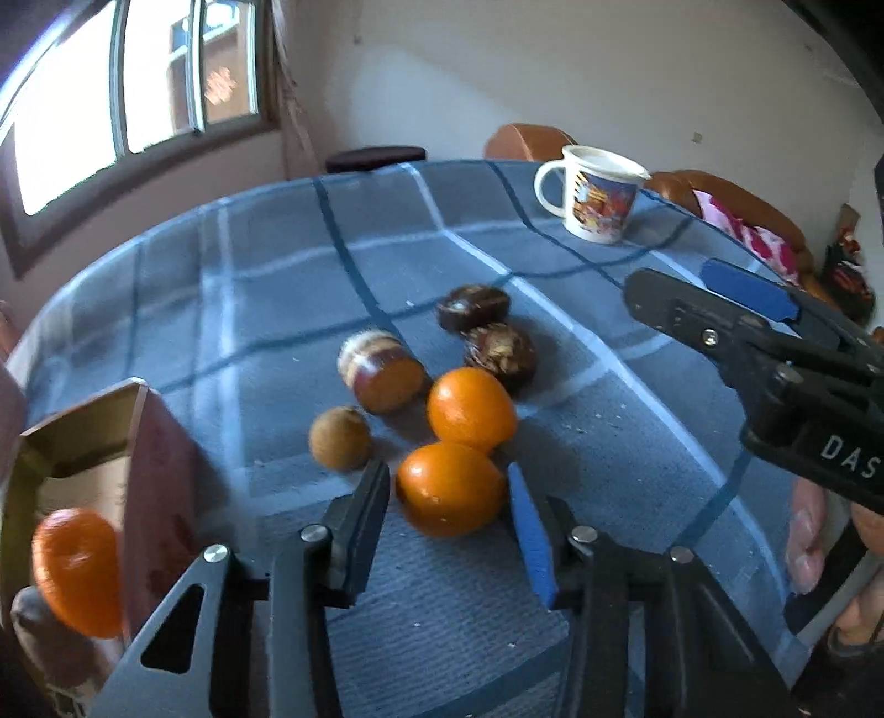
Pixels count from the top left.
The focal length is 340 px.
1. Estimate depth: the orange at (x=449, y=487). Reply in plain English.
Measured from the camera, the orange at (x=449, y=487) is 11 cm away.
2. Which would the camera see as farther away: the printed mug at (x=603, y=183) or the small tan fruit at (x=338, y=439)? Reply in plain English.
Of the printed mug at (x=603, y=183) and the small tan fruit at (x=338, y=439), the camera is farther from the printed mug.
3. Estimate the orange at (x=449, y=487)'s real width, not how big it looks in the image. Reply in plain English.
Measured across, the orange at (x=449, y=487) comes to 4 cm.
